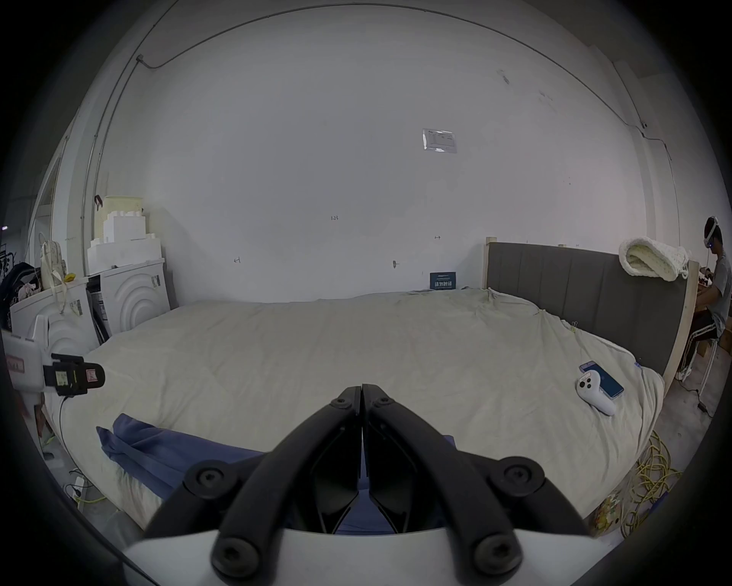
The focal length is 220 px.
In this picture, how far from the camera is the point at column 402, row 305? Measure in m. 1.006 metres
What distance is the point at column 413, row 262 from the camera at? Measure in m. 1.266 metres
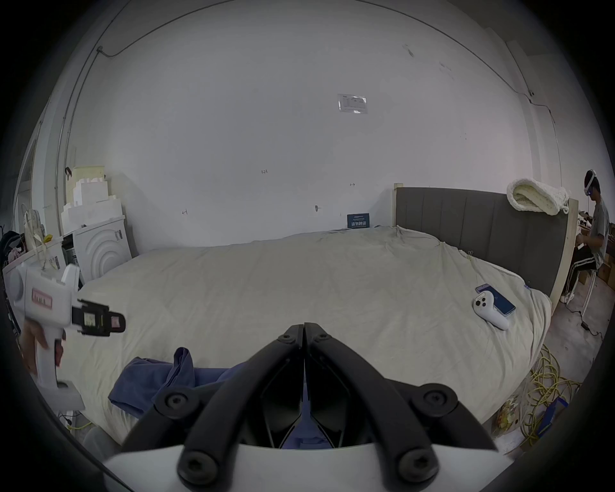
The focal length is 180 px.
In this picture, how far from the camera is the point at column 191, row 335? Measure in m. 0.351 metres
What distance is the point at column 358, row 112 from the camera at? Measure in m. 1.075 metres
